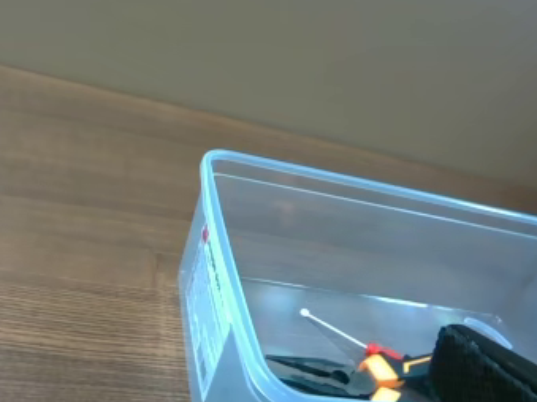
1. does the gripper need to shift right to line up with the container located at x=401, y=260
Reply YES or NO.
YES
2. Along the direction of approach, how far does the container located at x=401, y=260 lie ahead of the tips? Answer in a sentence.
Counting only the direction the gripper points, the container located at x=401, y=260 is ahead of the jaw tips by 10.0in.
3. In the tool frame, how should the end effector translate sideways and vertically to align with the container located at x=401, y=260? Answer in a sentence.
In the tool frame, pointing the fingers straight at the container located at x=401, y=260 calls for a shift of 6.3in right and 6.6in down.
